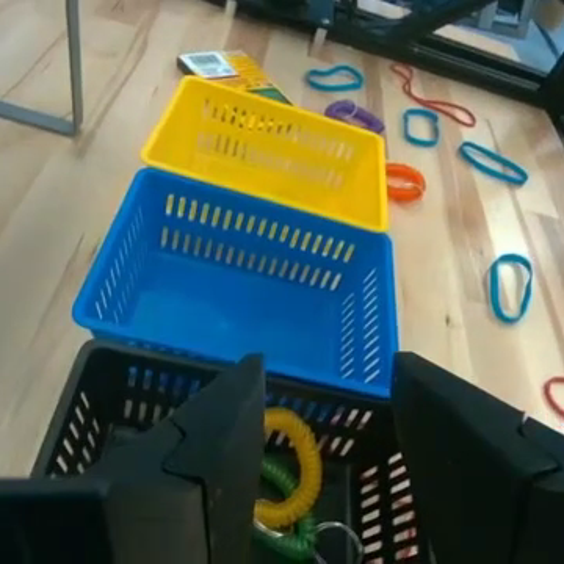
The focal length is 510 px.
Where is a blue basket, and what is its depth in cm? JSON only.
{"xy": [231, 276], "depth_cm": 32.7}
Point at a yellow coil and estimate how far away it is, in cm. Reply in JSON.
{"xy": [279, 514], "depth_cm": 22.5}
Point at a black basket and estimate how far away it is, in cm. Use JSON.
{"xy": [130, 384], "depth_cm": 22.9}
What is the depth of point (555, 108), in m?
0.634
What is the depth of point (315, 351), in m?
0.308
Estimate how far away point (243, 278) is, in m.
0.329
